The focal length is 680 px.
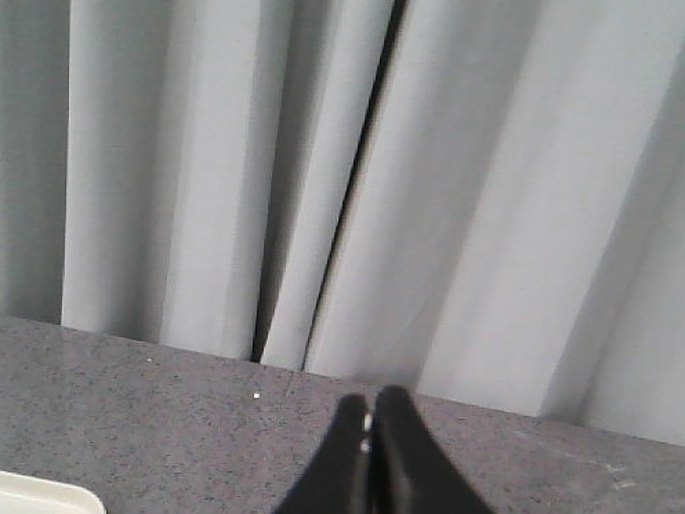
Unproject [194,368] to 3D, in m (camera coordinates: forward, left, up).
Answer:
(0.649, 0.140, -0.105)

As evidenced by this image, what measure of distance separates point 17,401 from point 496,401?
1.432 feet

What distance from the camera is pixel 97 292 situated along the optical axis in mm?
666

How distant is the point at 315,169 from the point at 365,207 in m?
0.055

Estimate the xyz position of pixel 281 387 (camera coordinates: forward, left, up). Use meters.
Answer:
(0.641, 0.057, -0.122)

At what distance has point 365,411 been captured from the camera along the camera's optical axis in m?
0.107

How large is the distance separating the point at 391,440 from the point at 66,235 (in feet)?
2.004

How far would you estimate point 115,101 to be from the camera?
0.595 meters

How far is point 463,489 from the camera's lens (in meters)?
0.081

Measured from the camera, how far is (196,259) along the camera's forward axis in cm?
64.6

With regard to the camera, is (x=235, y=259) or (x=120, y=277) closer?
(x=235, y=259)

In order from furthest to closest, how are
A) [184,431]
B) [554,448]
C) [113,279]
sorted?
[113,279] > [554,448] > [184,431]

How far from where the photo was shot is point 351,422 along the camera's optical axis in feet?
0.327

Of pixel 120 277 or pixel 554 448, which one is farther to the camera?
pixel 120 277

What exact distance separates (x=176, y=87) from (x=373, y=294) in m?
0.257

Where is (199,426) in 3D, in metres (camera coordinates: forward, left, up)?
(0.576, 0.119, -0.141)

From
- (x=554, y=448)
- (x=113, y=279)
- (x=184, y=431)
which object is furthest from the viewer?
(x=113, y=279)

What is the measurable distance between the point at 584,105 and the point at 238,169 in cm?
29.9

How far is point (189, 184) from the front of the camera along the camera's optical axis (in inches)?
24.47

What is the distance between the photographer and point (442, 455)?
9.0 centimetres

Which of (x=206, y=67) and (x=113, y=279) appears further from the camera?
(x=113, y=279)

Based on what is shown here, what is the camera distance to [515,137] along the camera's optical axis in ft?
1.984

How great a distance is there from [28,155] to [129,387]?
23.4 cm
